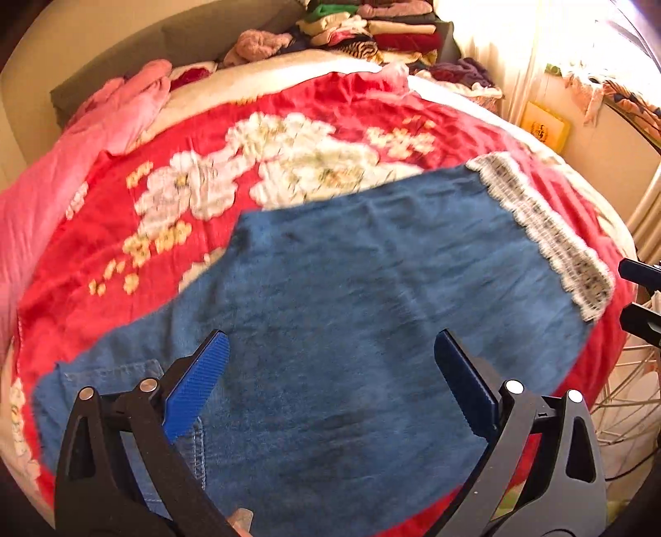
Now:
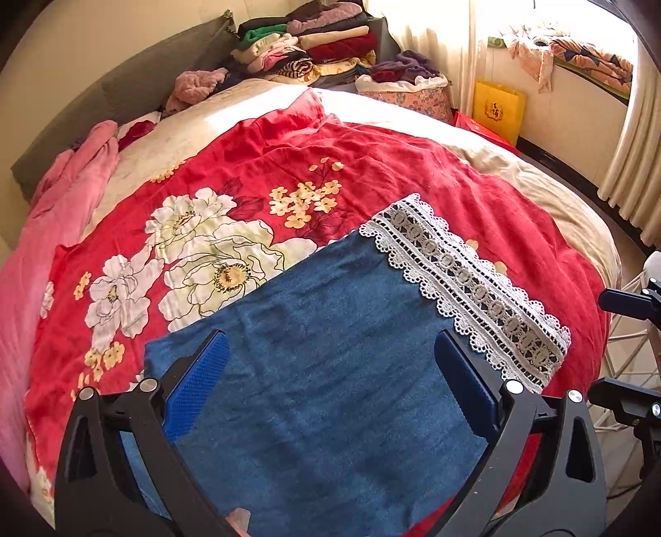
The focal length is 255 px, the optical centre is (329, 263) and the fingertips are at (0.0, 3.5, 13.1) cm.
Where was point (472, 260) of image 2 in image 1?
[547, 209]
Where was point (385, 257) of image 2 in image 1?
[486, 188]
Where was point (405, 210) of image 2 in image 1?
[500, 160]
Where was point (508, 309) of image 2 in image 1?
[573, 247]
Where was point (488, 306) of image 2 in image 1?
[560, 241]
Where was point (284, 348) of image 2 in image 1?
[415, 231]
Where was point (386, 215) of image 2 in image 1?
[487, 158]
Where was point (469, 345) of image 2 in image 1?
[549, 265]
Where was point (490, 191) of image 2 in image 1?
[551, 175]
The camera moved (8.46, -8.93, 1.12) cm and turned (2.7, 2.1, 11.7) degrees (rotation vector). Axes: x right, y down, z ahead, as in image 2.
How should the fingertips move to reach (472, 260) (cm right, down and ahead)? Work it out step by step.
Same point in image 1: (547, 209)
Lens distortion: too large to triangulate
Depth by eye ≈ 19.0 cm
Right of the camera ≈ 12.0 cm
Down from the camera ≈ -0.2 cm
Offset = (right, down, depth) - fingertips = (12.0, -0.2, 19.0) - (0.0, 3.5, 13.1) = (12.0, -3.7, 5.9) cm
Would the fingertips close on that exact spot? no
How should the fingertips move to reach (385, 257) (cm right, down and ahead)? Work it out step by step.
Same point in image 1: (486, 188)
Lens distortion: too large to triangulate
Depth by eye ≈ 20.9 cm
Right of the camera = (x - centre x) × depth / focal length = (385 - 329) × 20.9 / 255 = 4.6 cm
Down from the camera = (y - centre y) × depth / focal length = (257 - 263) × 20.9 / 255 = -0.5 cm
Offset = (right, down, depth) - fingertips = (4.6, -0.5, 20.9) - (0.0, 3.5, 13.1) = (4.6, -4.0, 7.8) cm
Would the fingertips close on that exact spot? no
